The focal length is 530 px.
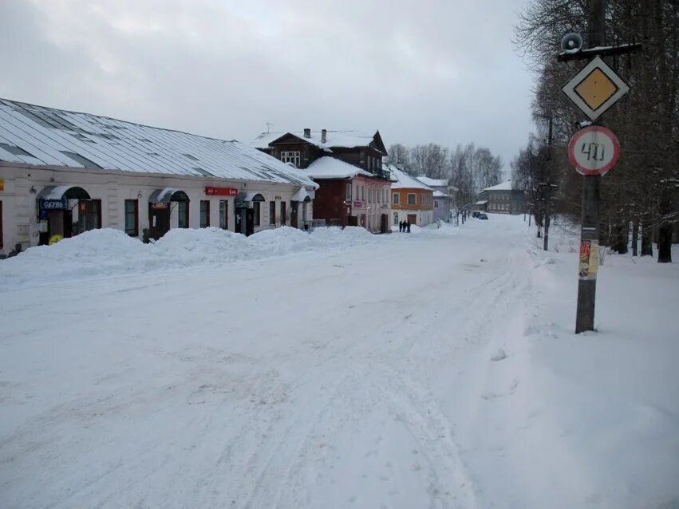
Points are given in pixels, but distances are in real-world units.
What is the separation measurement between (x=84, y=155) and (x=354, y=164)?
104 ft

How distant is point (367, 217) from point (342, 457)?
48887 mm

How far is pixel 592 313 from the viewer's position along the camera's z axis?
23.8ft

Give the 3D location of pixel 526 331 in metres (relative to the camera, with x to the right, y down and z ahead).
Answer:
(2.73, 1.13, 7.88)

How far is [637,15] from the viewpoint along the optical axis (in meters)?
15.4

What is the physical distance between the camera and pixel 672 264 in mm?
18210

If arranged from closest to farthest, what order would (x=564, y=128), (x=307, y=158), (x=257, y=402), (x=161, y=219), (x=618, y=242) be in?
(x=257, y=402) < (x=618, y=242) < (x=161, y=219) < (x=564, y=128) < (x=307, y=158)

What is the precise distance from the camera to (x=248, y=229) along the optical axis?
33.8m

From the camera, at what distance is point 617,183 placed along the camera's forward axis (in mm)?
15974

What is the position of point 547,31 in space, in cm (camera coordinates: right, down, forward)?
(809, -867, 2094)

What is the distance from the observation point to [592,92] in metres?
6.69

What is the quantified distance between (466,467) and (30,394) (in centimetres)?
451

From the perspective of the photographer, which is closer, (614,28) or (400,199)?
(614,28)

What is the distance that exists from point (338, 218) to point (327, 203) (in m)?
1.71

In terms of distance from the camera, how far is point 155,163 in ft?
88.1

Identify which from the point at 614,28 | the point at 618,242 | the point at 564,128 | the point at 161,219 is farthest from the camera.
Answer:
the point at 564,128

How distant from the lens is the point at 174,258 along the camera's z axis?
1747cm

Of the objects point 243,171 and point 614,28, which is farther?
point 243,171

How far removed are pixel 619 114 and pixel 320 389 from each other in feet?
57.1

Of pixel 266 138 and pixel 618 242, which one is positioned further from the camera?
pixel 266 138

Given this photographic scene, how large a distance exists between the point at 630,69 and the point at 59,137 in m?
22.9

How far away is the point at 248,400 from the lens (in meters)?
5.61

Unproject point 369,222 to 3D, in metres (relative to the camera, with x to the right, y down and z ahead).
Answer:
(3.06, -3.28, 54.23)
